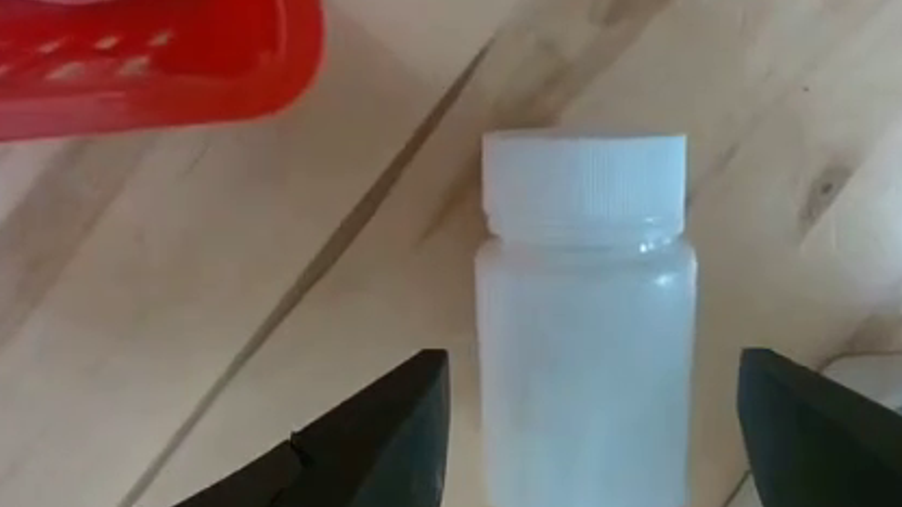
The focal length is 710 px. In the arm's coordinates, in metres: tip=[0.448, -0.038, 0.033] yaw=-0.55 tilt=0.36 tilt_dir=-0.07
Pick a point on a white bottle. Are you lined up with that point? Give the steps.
White bottle: at (588, 263)
Where the gripper would land: (594, 371)
Error right in the picture ≈ -0.001 m
Error up in the picture ≈ 0.018 m
Picture right, in the arm's axes = (cos(yaw), sin(yaw)) = (cos(-0.55), sin(-0.55)) = (0.853, -0.523)
Picture up, in the arm's axes = (-sin(yaw), cos(yaw)) = (0.523, 0.853)
Move = error right × picture right + error up × picture up = -0.001 × (0.853, -0.523) + 0.018 × (0.523, 0.853) = (0.009, 0.016) m
Goal = tip + move = (0.448, -0.038) + (0.009, 0.016) = (0.457, -0.022) m
Distance to move = √(0.009² + 0.016²) = 0.018 m
Lined up (within 0.02 m)? 0.018 < 0.02, so yes
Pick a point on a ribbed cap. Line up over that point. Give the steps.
Ribbed cap: at (584, 185)
Where the gripper would land: (594, 371)
Error right in the picture ≈ -0.001 m
Error up in the picture ≈ 0.031 m
Picture right, in the arm's axes = (cos(yaw), sin(yaw)) = (cos(-0.55), sin(-0.55)) = (0.853, -0.523)
Picture up, in the arm's axes = (-sin(yaw), cos(yaw)) = (0.523, 0.853)
Move = error right × picture right + error up × picture up = -0.001 × (0.853, -0.523) + 0.031 × (0.523, 0.853) = (0.015, 0.027) m
Goal = tip + move = (0.448, -0.038) + (0.015, 0.027) = (0.463, -0.011) m
Distance to move = √(0.015² + 0.027²) = 0.031 m
Lined up already (within 0.02 m)? 0.031 ≥ 0.02, so no
